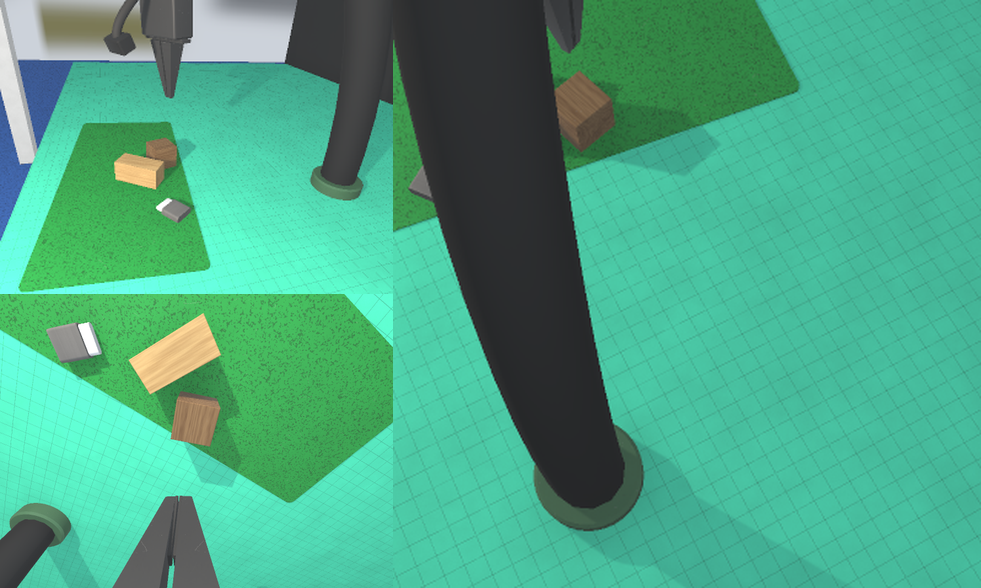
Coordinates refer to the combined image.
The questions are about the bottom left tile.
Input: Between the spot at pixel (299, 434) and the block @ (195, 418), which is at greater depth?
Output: spot at pixel (299, 434)
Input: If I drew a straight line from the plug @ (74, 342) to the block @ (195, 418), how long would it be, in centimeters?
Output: 14.9
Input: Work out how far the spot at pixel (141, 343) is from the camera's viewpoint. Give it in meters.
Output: 0.196
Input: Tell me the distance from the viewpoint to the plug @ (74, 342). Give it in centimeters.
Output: 18.6
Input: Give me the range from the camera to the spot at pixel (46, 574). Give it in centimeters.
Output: 40.7
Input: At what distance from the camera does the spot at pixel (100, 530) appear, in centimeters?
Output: 33.8
